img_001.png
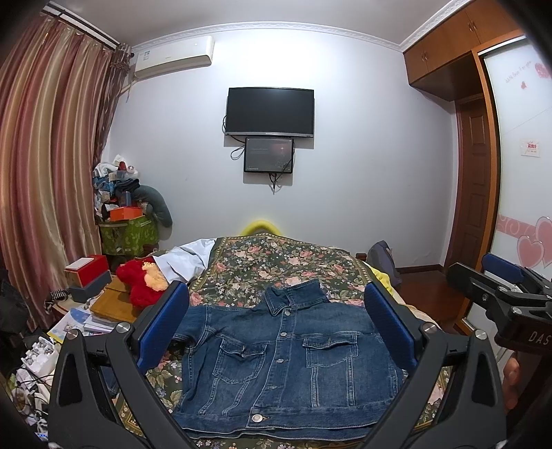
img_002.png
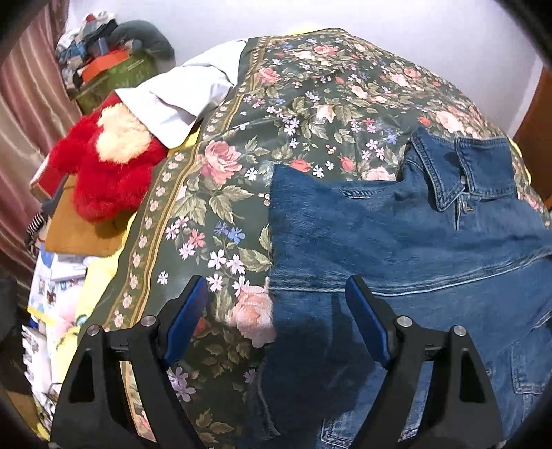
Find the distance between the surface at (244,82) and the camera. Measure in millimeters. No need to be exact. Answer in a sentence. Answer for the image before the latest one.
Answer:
From where the picture was taken, the surface at (244,82) is about 1586 millimetres away.
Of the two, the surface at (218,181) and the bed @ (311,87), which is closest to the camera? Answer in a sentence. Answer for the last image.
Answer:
Of the two, the surface at (218,181) and the bed @ (311,87), the one nearest the camera is the surface at (218,181).
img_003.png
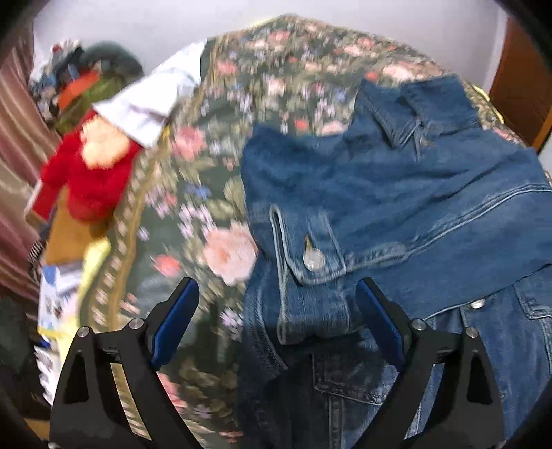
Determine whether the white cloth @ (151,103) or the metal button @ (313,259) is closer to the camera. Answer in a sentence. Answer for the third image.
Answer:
Of the white cloth @ (151,103) and the metal button @ (313,259), the camera is closer to the metal button.
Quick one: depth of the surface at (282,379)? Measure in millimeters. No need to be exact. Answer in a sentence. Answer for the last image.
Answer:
Looking through the camera, the surface at (282,379) is about 130 millimetres away.
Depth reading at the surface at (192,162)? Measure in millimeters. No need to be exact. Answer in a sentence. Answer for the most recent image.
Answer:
The surface at (192,162) is at a depth of 224 millimetres.
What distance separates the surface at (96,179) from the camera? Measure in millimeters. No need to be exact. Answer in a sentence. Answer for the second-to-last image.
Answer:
The camera sees the surface at (96,179) at a depth of 224 millimetres.
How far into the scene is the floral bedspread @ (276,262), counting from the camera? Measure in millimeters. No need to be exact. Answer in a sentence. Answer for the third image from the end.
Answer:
The distance from the camera to the floral bedspread @ (276,262) is 986 millimetres.
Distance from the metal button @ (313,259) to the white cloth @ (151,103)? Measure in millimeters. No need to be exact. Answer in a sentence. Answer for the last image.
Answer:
distance from the white cloth @ (151,103) to the metal button @ (313,259) is roughly 432 millimetres
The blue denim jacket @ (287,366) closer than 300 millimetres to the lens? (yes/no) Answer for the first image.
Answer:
no
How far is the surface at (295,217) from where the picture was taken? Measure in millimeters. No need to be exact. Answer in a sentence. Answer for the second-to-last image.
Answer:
In camera coordinates, the surface at (295,217) has a depth of 159 millimetres.
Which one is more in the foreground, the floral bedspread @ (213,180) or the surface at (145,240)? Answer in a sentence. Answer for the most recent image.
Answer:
Out of the floral bedspread @ (213,180) and the surface at (145,240), closest to the camera is the surface at (145,240).
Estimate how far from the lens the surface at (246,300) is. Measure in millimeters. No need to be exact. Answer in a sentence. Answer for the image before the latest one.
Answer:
In camera coordinates, the surface at (246,300) has a depth of 151 millimetres.
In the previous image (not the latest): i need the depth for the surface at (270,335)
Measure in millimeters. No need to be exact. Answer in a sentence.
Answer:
The distance from the camera to the surface at (270,335) is 144 millimetres.
